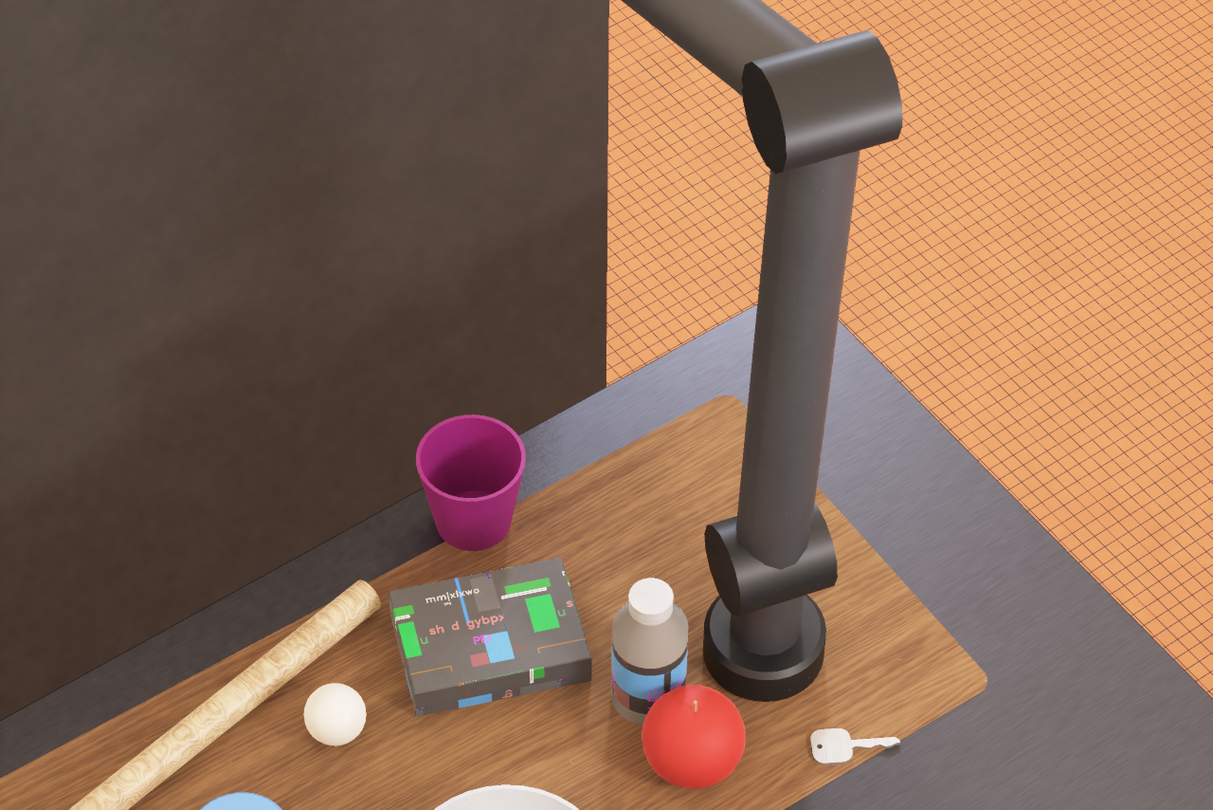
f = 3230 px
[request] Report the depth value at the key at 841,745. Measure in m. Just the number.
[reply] 2.24
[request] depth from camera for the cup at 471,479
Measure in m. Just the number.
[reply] 2.37
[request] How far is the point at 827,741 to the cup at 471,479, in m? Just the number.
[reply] 0.33
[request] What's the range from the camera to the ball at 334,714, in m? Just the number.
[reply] 2.21
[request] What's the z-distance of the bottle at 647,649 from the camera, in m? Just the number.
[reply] 2.18
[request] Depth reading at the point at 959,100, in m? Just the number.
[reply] 3.78
